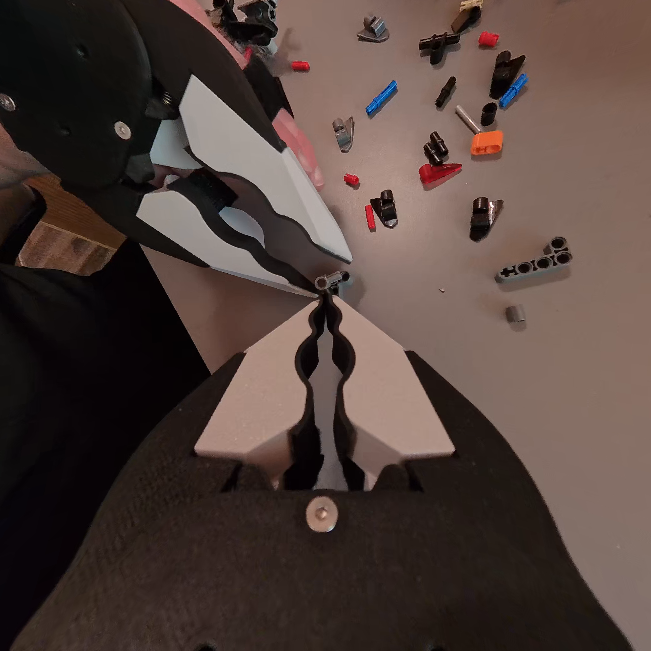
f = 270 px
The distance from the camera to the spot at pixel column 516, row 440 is 13.4 centimetres.
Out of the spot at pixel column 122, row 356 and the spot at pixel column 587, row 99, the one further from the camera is the spot at pixel column 122, row 356.
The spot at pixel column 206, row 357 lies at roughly 21.5 centimetres from the camera.
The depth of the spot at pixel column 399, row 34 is 19.0 centimetres.
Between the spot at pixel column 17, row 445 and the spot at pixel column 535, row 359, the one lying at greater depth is the spot at pixel column 17, row 445.
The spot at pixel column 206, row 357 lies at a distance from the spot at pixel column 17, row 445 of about 11.2 centimetres.
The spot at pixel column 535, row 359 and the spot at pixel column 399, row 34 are 23.1 centimetres apart.
